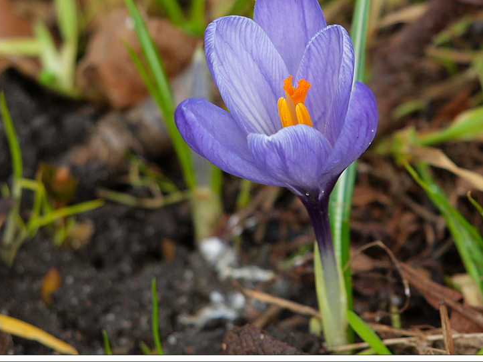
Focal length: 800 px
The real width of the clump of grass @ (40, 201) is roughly 2.3 centimeters.
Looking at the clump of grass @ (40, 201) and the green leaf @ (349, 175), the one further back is the clump of grass.
